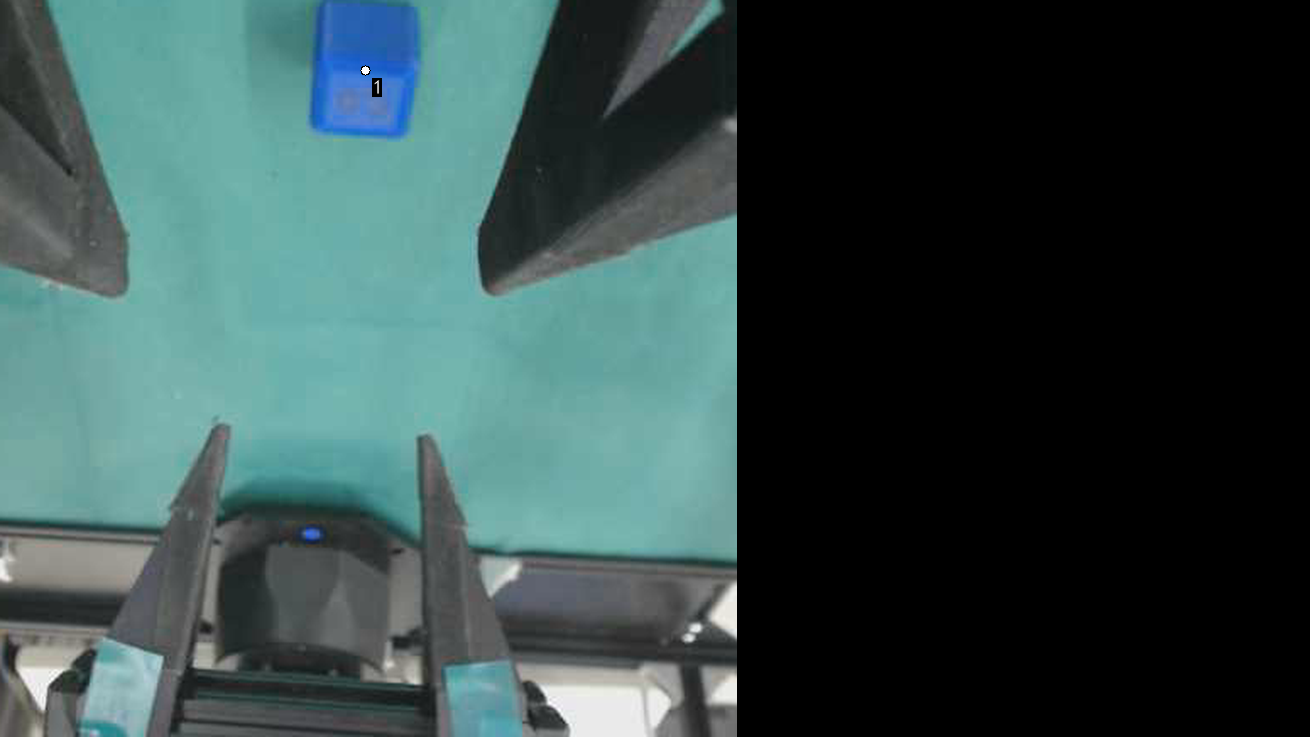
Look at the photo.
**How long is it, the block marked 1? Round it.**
around 2 inches

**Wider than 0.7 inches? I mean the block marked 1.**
yep

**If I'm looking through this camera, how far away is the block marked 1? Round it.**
around 16 inches

